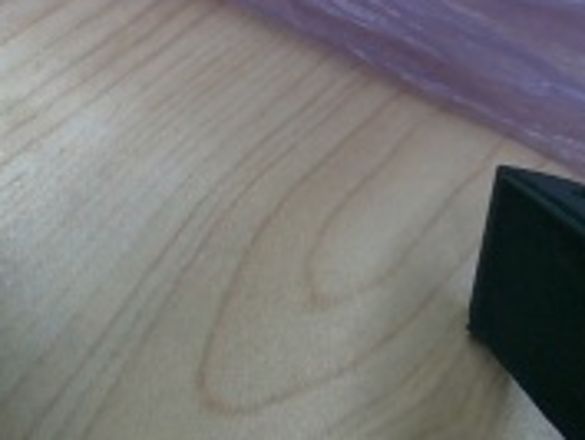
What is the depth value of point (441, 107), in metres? 0.126 m
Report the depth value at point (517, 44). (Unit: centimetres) 13.5 cm
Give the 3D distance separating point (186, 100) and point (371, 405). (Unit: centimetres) 5.5 cm
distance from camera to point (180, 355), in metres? 0.099 m
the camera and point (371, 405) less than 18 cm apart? yep
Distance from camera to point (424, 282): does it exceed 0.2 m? nope
